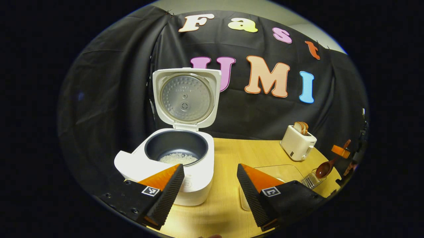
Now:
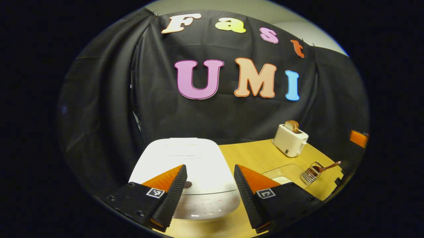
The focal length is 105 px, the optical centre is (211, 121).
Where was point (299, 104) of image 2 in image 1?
[313, 107]
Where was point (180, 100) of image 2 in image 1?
hidden
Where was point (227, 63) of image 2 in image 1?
[239, 60]
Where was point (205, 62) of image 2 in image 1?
[218, 59]
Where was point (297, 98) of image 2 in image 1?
[311, 100]
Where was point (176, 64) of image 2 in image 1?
[192, 60]
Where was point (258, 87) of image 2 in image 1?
[269, 86]
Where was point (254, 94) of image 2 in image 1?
[265, 91]
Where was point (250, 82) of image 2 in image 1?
[262, 79]
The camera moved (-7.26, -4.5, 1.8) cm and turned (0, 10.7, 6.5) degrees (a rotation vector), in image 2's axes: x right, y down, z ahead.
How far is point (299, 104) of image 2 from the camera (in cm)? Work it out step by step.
Match in image 1: (313, 107)
Lens distortion: too large to triangulate
Depth by eye ≈ 59.7 cm
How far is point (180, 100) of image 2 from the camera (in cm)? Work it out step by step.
Match in image 1: hidden, so can't triangulate
Depth by eye ≈ 60.9 cm
